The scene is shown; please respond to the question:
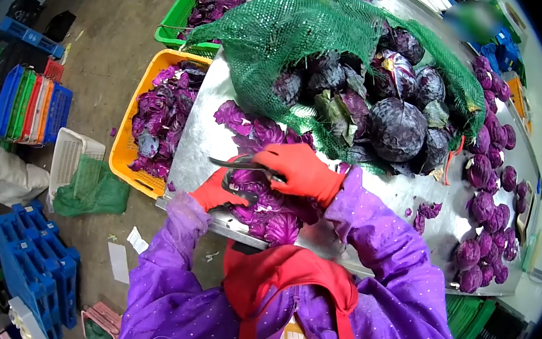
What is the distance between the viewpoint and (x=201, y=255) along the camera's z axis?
1212mm

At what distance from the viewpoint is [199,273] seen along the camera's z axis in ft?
4.009

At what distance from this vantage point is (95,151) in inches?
40.54

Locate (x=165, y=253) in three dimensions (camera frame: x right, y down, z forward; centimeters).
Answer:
(-18.2, 14.5, 30.8)

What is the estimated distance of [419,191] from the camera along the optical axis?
0.509 meters

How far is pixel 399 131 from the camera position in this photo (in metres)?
0.369

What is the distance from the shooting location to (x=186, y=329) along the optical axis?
16.7cm

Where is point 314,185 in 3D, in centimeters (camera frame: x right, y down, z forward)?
(6.6, 2.4, 31.0)

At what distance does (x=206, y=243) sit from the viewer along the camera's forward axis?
1214 millimetres

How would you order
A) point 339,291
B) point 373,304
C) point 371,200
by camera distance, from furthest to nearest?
point 371,200 → point 339,291 → point 373,304

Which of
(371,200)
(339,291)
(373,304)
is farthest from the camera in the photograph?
(371,200)

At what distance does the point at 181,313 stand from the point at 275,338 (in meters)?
0.119

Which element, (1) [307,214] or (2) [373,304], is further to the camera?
(1) [307,214]

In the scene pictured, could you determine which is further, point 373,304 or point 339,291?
point 339,291

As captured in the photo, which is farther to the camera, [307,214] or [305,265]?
[307,214]

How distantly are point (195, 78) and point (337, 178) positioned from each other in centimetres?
69.1

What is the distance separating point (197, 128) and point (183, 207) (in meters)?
0.235

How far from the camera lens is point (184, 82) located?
2.443 feet

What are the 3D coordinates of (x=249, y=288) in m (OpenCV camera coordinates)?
(-0.025, 0.155, 0.238)

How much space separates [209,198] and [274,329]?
0.254 metres

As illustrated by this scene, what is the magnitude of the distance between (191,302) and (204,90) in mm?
477

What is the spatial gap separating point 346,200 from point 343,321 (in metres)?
0.171

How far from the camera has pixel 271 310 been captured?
0.214 meters
